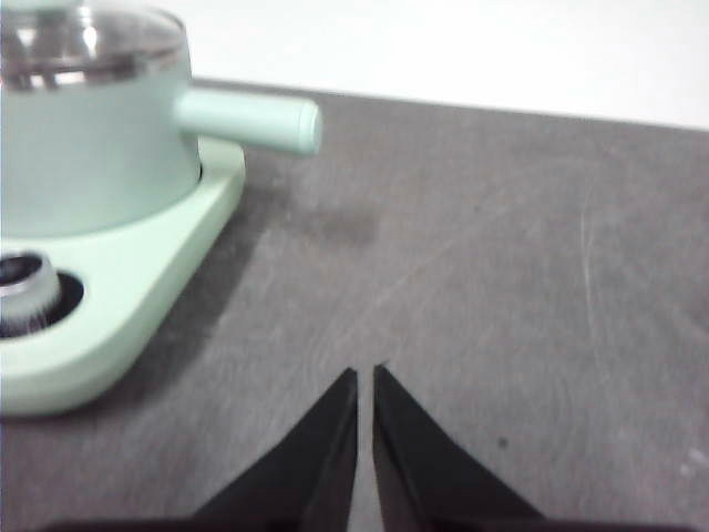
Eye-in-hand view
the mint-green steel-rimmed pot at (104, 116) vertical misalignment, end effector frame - 2.0 inches up
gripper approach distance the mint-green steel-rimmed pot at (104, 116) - 6.4 inches
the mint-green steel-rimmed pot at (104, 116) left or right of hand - Left
